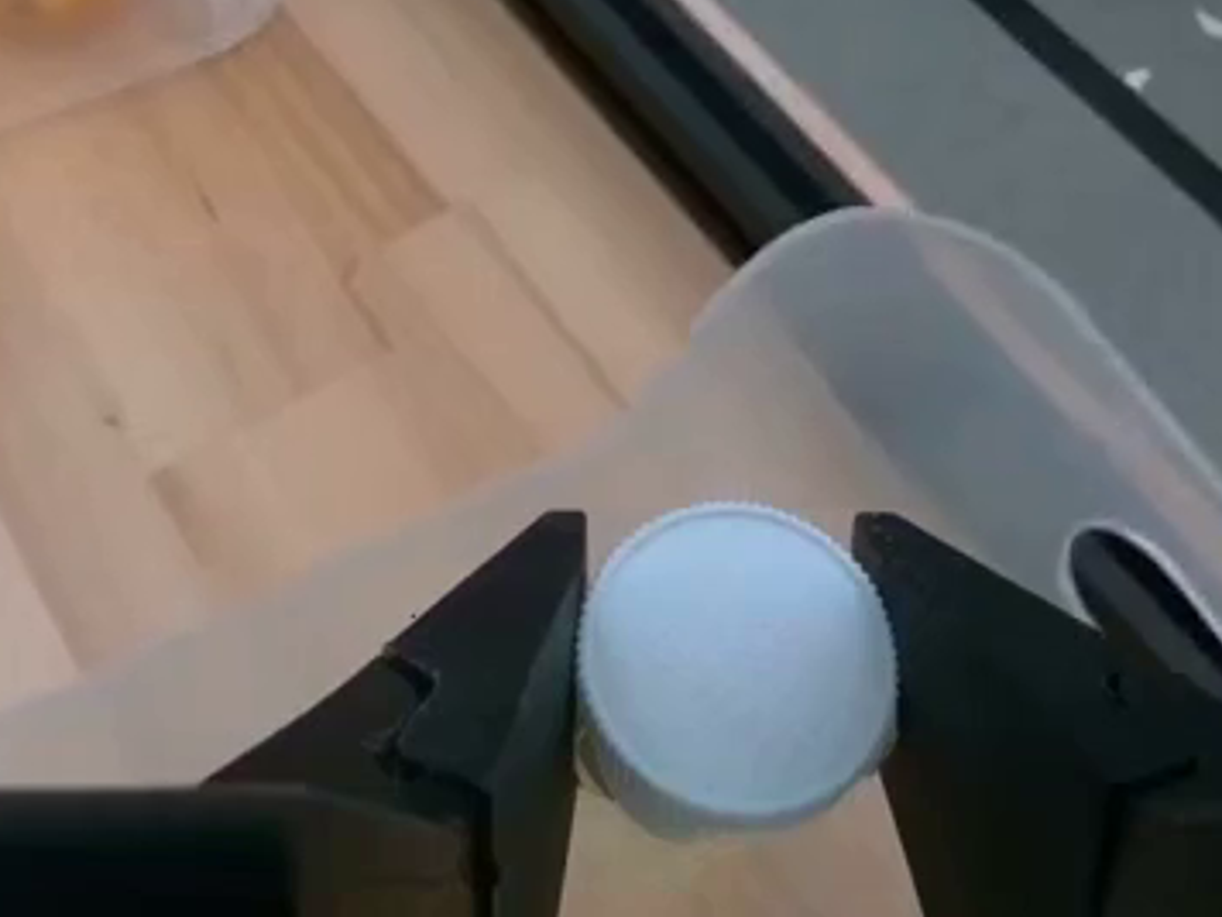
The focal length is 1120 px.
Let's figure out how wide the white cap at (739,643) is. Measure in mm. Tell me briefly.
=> The width of the white cap at (739,643) is 25 mm.
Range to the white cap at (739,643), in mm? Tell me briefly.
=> The white cap at (739,643) has a depth from the camera of 88 mm.
